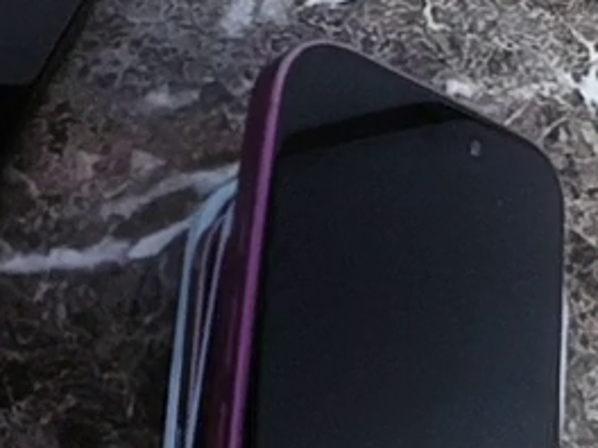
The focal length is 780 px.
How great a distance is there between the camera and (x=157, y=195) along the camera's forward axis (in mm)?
164

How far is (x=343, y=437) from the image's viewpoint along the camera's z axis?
0.107 metres

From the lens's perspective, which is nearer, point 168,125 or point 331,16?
point 168,125

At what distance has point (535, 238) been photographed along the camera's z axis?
13.6cm

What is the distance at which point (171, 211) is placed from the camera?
16.5cm

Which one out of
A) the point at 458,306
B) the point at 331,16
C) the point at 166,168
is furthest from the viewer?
the point at 331,16

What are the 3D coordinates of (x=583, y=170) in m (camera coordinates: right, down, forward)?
(0.082, -0.016, 0.215)

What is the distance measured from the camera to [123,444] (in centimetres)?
15.2

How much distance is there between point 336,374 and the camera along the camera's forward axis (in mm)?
109

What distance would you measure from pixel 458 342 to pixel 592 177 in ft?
0.378

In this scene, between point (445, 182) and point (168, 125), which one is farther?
point (168, 125)

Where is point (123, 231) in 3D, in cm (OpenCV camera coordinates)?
(-3.7, 0.2, 16.0)

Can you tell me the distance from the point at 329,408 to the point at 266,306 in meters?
0.017

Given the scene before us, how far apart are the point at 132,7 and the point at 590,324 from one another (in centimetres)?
14.7

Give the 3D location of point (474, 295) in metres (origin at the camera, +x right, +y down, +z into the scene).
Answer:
(0.029, 0.012, 0.126)

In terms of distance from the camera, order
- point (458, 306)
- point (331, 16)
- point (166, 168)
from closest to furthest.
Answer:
point (458, 306) < point (166, 168) < point (331, 16)

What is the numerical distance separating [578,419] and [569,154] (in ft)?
0.247

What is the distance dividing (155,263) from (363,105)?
2.41 inches

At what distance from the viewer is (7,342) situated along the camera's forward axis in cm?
14.7

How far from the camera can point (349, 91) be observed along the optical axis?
124 millimetres

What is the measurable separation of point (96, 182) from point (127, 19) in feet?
0.125

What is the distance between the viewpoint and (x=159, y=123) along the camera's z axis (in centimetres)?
16.7
